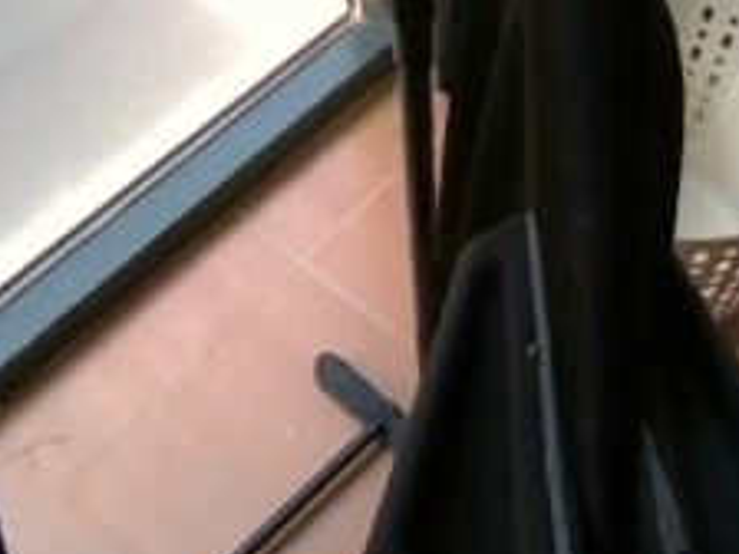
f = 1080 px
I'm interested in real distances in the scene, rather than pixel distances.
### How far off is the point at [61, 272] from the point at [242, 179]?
Somewhere around 0.27 m.

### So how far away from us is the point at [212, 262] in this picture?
Roughly 1.48 m from the viewpoint.

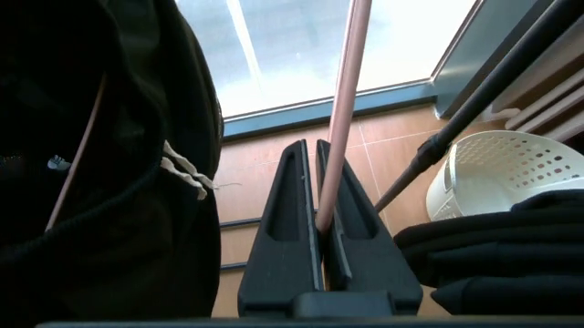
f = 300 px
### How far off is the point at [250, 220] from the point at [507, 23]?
Somewhere around 1.05 m.

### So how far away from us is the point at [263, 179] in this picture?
Roughly 1.24 m from the viewpoint.

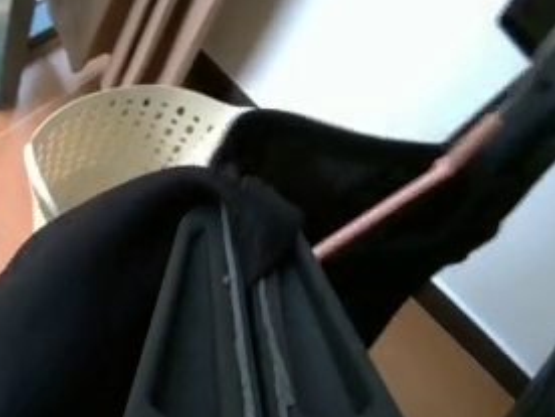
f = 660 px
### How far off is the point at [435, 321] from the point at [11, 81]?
Somewhere around 1.12 m.

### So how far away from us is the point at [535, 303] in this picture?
Roughly 1.44 m from the viewpoint.

